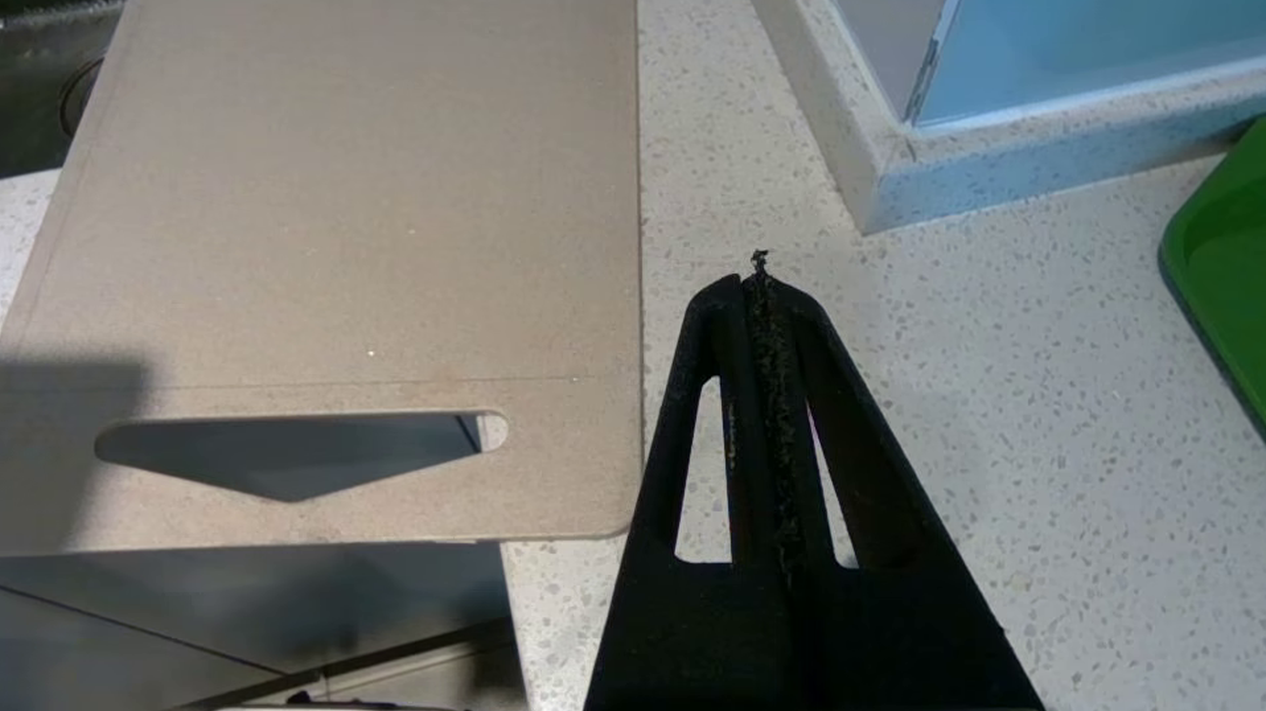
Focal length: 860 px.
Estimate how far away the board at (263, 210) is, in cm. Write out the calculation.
Physical span ≈ 25.7 cm
Edge pixels: (45, 214), (638, 204)
Apparent span = √((638 - 45)² + (214 - 204)²) = 593 px
Depth = focal length × physical span / apparent span = 860 × 25.7 / 593 = 37.3 cm
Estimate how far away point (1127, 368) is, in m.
0.328
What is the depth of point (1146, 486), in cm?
30.5
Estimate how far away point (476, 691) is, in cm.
110.3
